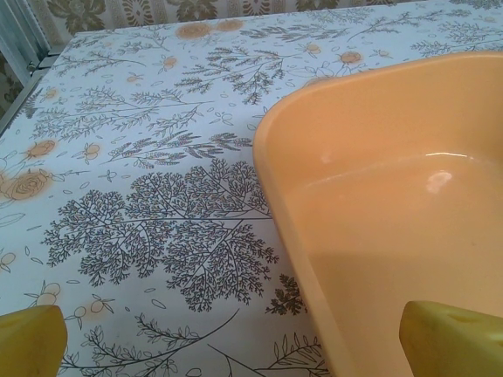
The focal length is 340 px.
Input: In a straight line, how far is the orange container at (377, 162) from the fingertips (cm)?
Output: 15.5 cm.
